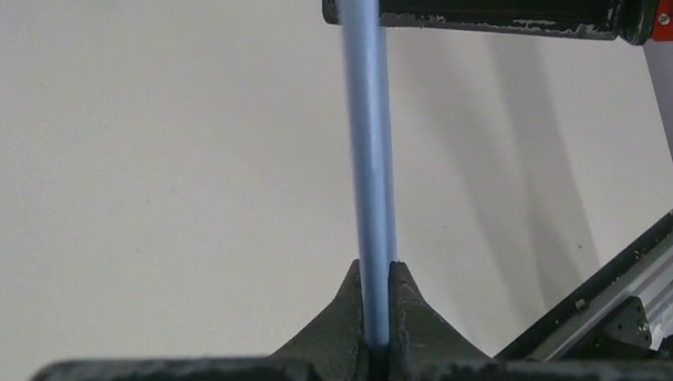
Query: Please determine whether the spot at pixel <393, 312> is closer to the camera than the spot at pixel <607, 226>.
Result: Yes
Query: Out of the spot at pixel <176, 160> and the spot at pixel <664, 295>, which one is the farther away?
Result: Of the spot at pixel <176, 160> and the spot at pixel <664, 295>, the one with the larger depth is the spot at pixel <664, 295>.
Query: Say which is more distant from the camera: the spot at pixel <654, 226> or the spot at pixel <294, 302>.
Result: As for the spot at pixel <654, 226> and the spot at pixel <294, 302>, the farther away is the spot at pixel <654, 226>.
